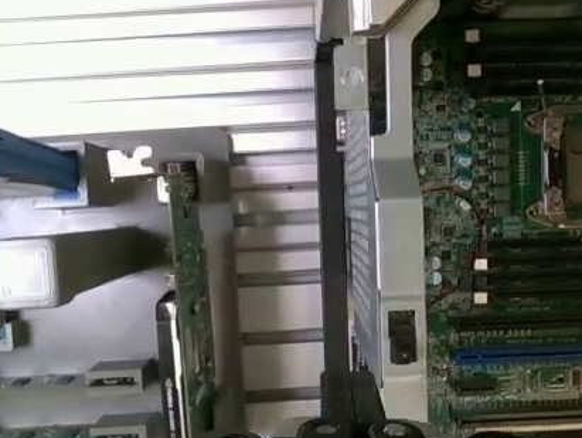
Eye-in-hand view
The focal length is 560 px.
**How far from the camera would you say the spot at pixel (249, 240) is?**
Roughly 37.6 centimeters.

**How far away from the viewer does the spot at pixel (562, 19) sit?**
Roughly 34.7 centimeters.

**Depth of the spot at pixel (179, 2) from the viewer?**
Roughly 37.6 centimeters.

